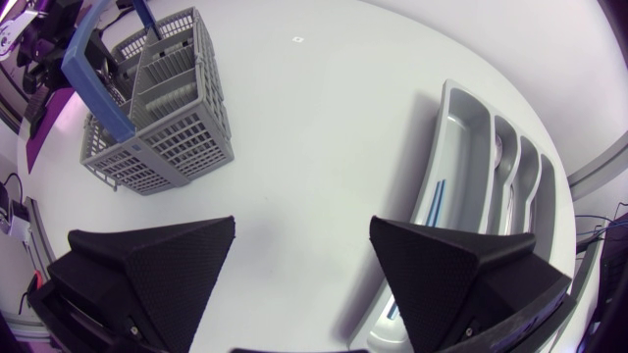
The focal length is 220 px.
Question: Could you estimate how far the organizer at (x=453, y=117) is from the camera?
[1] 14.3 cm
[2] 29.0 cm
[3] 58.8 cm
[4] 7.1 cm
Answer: 2

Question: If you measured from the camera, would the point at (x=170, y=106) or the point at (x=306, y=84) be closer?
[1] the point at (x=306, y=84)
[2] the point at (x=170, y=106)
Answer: 2

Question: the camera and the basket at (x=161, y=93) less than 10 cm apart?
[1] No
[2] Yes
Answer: 1

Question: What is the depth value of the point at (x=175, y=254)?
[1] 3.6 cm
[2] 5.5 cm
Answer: 2

